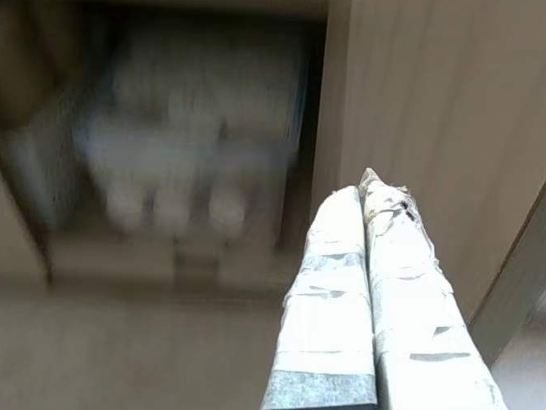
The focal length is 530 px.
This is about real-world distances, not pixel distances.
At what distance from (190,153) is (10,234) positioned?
301 millimetres

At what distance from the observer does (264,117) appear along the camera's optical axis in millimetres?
803

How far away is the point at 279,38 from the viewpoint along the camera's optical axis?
91.2 cm

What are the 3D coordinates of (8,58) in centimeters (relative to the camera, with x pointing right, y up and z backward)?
(-34.9, 19.4, -73.6)

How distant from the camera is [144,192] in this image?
778 millimetres

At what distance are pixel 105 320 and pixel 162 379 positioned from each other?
0.146m

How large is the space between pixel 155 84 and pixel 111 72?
6.6 centimetres

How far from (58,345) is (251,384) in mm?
305

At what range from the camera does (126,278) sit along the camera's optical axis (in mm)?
840

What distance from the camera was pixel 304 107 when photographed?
0.780 m

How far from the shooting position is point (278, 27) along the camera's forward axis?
93.7 centimetres

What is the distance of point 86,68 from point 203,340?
0.475m

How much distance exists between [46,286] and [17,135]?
11.20 inches

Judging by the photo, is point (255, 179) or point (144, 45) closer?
point (255, 179)

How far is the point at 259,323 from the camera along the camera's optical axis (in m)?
0.852

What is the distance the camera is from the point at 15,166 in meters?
0.769

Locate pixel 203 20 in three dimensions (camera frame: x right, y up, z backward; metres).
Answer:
(-0.118, 0.323, -0.945)

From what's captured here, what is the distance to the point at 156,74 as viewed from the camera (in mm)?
836

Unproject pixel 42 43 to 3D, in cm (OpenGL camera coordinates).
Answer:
(-33.7, 23.7, -81.5)

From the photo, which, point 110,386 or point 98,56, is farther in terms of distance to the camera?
point 98,56
